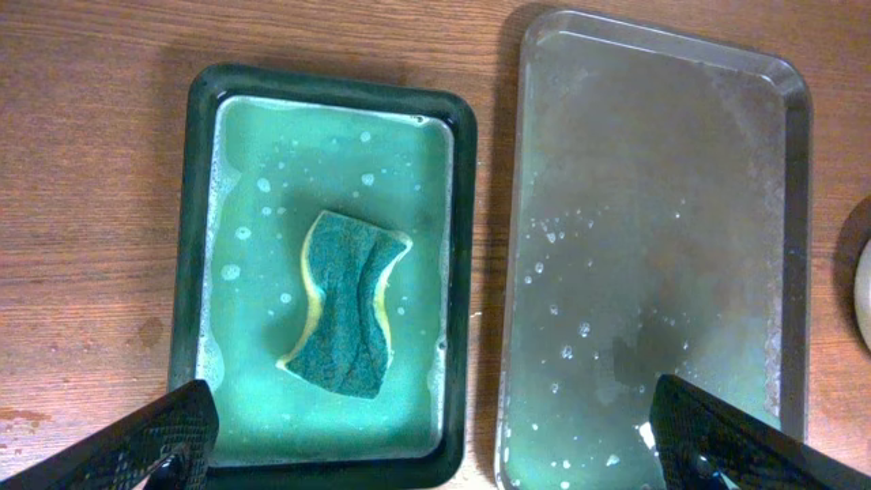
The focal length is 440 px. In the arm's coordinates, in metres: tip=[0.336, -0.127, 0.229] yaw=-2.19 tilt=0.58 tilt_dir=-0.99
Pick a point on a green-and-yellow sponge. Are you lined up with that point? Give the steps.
Green-and-yellow sponge: pixel (346, 304)
Going straight down, the gripper lands at: (364, 318)
Offset right in the image ≈ -0.013 m
Offset up in the image ≈ 0.009 m
Image right, in the arm's axes = (cos(yaw), sin(yaw)) = (cos(-2.19), sin(-2.19)) = (-0.580, -0.814)
Image up, in the arm's axes = (-sin(yaw), cos(yaw)) = (0.814, -0.580)
Move = offset right × image right + offset up × image up = -0.013 × (-0.580, -0.814) + 0.009 × (0.814, -0.580) = (0.015, 0.005) m
Goal = tip + move = (0.336, -0.127) + (0.015, 0.005) = (0.351, -0.122) m
Distance to move = √(0.015² + 0.005²) = 0.016 m
Lined up (within 0.02 m)? 0.016 < 0.02, so yes
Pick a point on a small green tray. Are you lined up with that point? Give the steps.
Small green tray: pixel (460, 272)
Going straight down, the gripper lands at: (364, 318)
Offset right in the image ≈ 0.071 m
Offset up in the image ≈ 0.032 m
Image right, in the arm's axes = (cos(yaw), sin(yaw)) = (cos(-2.19), sin(-2.19)) = (-0.580, -0.814)
Image up, in the arm's axes = (-sin(yaw), cos(yaw)) = (0.814, -0.580)
Move = offset right × image right + offset up × image up = 0.071 × (-0.580, -0.814) + 0.032 × (0.814, -0.580) = (-0.015, -0.076) m
Goal = tip + move = (0.336, -0.127) + (-0.015, -0.076) = (0.321, -0.203) m
Distance to move = √((-0.015)² + (-0.076)²) = 0.077 m
Lined up (within 0.02 m)? 0.077 ≥ 0.02, so no
